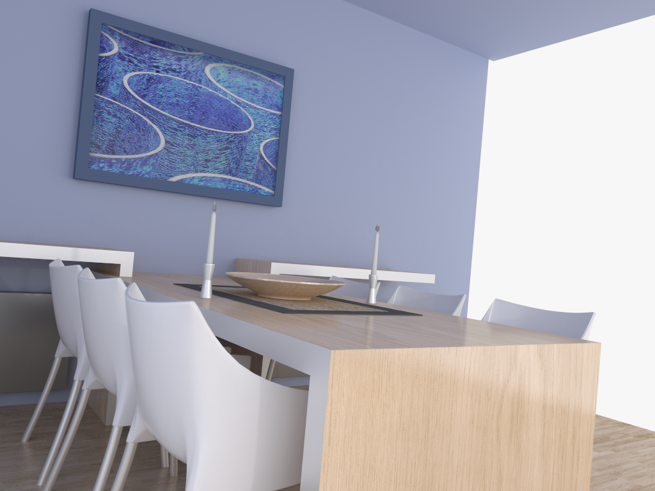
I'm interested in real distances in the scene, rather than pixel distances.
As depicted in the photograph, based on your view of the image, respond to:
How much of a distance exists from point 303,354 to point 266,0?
3.02 meters

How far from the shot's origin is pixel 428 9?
4.00 m

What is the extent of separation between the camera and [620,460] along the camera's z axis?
288 cm

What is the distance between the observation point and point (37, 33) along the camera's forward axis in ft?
9.54

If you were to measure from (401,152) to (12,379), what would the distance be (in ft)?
9.68

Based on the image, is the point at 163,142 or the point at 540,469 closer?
the point at 540,469

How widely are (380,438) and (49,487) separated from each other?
4.44 ft

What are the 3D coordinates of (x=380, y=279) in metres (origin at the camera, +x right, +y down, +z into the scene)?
(0.34, 0.22, 3.66)

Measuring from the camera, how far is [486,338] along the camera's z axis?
1.57 meters

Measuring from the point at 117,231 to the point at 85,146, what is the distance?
49 cm

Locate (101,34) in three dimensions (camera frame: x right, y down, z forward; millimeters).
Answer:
(-1203, -1125, 3019)

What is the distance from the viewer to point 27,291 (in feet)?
9.61

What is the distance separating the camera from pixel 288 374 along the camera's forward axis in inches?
147

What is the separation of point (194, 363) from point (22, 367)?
2.13 meters

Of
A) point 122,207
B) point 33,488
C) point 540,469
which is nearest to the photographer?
point 540,469

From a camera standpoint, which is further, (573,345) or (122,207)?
(122,207)

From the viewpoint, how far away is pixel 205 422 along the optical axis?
1184mm

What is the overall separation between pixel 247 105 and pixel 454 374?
2581mm

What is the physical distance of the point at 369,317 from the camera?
1861 millimetres

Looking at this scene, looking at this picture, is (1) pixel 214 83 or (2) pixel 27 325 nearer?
(2) pixel 27 325

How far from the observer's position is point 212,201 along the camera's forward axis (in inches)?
137

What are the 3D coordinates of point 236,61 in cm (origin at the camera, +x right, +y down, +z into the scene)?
(-56, -112, 346)

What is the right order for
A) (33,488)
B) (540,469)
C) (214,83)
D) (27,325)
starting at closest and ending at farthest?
1. (540,469)
2. (33,488)
3. (27,325)
4. (214,83)
